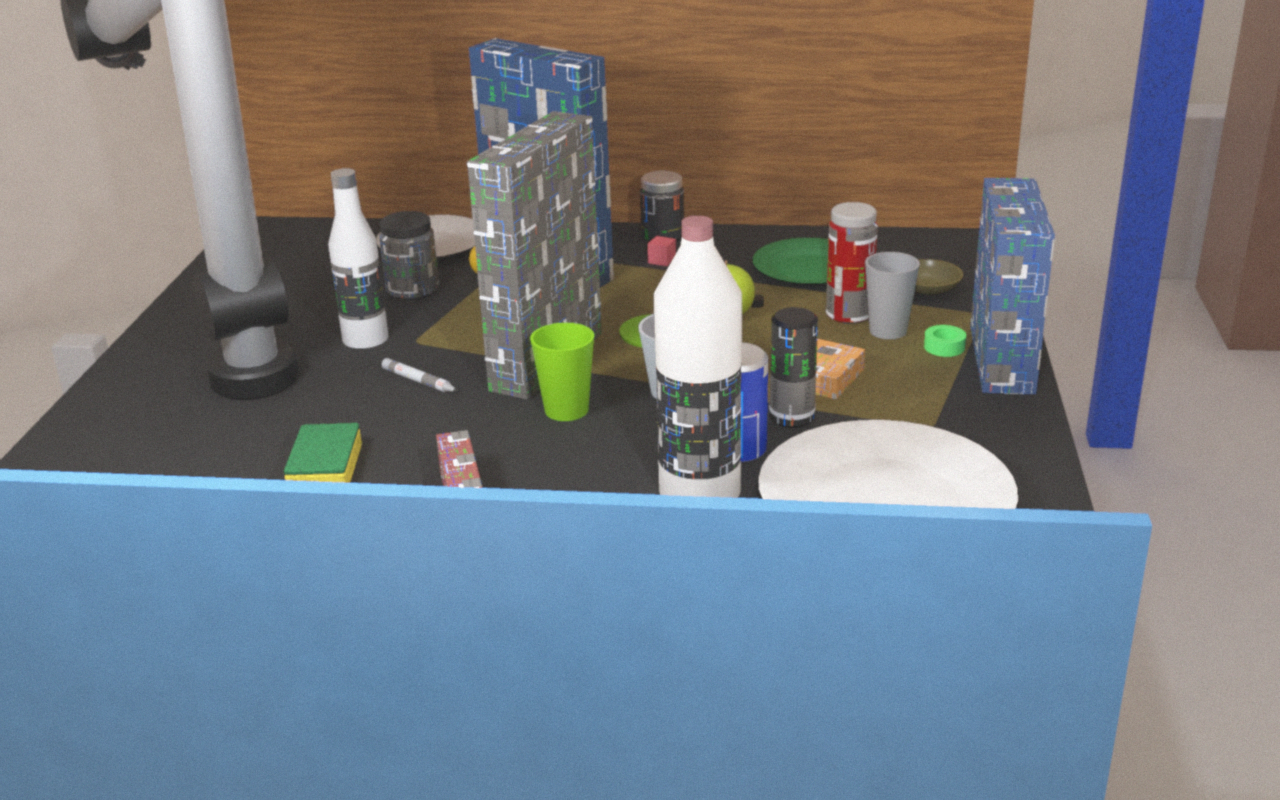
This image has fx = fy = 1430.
Question: Need to know the nearer one: the jar at (850, 261) or pixel (1136, 590).
Answer: pixel (1136, 590)

Question: Could you tell me how far apart the box at (534, 242) and the sponge at (324, 453) really are?
Answer: 0.35 m

Question: What is the Euclidean distance between pixel (1136, 590) and the bottle at (355, 268)?
Answer: 1.02 m

Question: Please estimate how far pixel (1025, 284) lies from the jar at (850, 261).
Answer: 0.27 m

